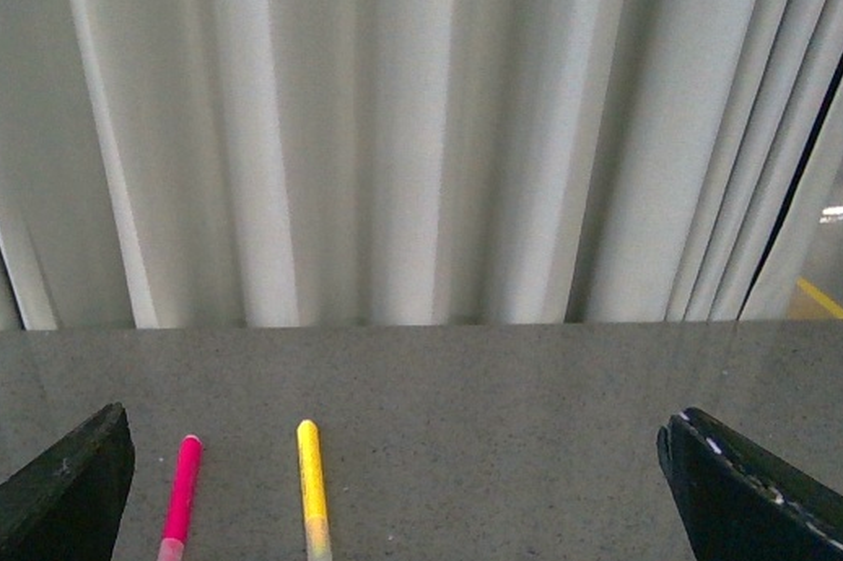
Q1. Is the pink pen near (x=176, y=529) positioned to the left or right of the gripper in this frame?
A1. left

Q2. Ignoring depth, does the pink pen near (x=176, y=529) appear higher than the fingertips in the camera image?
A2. no

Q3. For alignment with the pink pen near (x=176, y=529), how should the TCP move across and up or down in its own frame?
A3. 11.3 centimetres left, 28.7 centimetres down

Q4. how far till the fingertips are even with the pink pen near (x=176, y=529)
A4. 21.1 centimetres

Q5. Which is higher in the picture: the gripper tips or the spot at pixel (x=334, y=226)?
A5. the spot at pixel (x=334, y=226)

